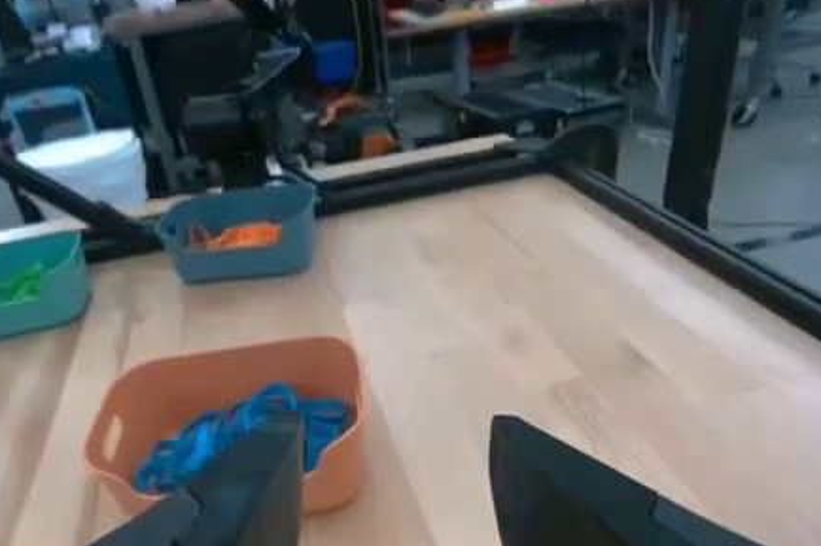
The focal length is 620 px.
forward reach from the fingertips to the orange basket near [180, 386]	26.4 centimetres
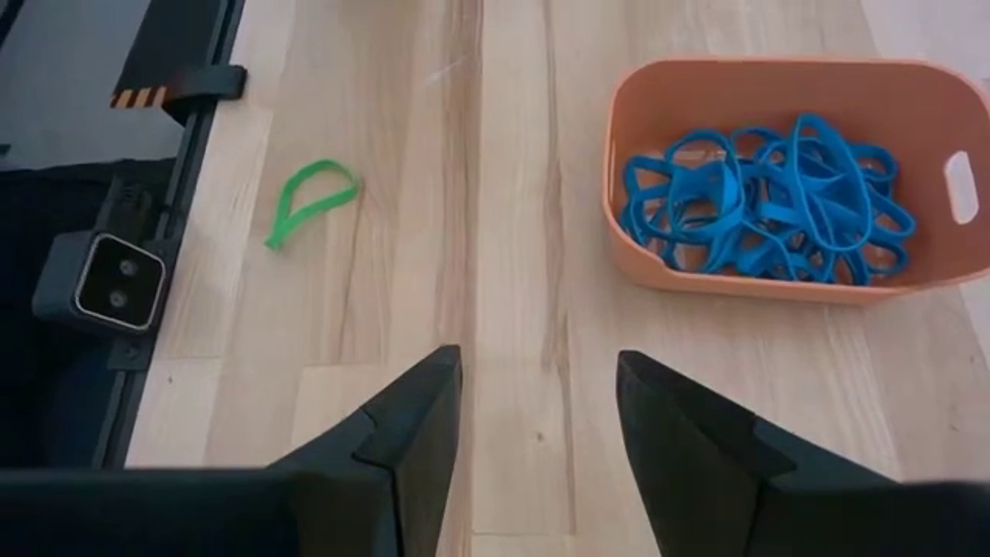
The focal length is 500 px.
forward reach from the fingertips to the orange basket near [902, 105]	14.9 centimetres
